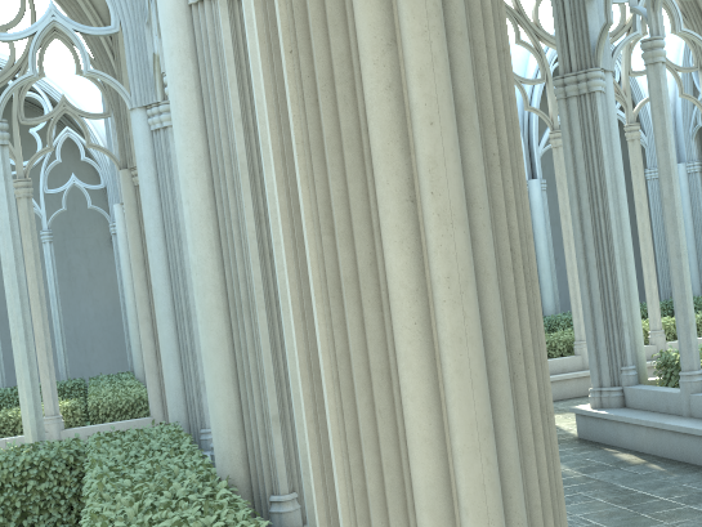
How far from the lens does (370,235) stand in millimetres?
3294

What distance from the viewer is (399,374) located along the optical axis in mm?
3240

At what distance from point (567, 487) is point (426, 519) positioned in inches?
284

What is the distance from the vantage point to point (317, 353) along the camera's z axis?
12.2ft

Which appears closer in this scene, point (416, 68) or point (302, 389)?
point (416, 68)

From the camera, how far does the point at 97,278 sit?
2835cm

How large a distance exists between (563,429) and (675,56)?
17.2 meters

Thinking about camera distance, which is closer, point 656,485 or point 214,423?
point 214,423

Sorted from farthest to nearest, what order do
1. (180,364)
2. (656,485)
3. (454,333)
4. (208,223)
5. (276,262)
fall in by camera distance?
(180,364)
(656,485)
(208,223)
(276,262)
(454,333)

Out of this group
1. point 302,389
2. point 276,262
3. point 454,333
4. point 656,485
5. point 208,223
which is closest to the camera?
point 454,333

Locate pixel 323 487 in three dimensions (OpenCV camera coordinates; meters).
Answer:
(-0.09, 0.74, 3.73)

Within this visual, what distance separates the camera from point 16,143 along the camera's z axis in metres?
15.9

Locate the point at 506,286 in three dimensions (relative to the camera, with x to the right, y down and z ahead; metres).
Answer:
(0.46, 0.07, 3.38)

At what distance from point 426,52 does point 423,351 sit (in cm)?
83

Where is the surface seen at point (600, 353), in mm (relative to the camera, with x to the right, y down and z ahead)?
(2769, 999, 12542)

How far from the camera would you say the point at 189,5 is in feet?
23.2

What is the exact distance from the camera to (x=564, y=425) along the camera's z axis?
14.1 meters

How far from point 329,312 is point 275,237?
88.3 inches

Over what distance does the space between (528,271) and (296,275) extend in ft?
2.52

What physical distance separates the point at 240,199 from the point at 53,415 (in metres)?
9.76

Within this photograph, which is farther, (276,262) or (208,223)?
(208,223)

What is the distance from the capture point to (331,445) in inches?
132

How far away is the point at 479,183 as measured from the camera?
3.28 metres
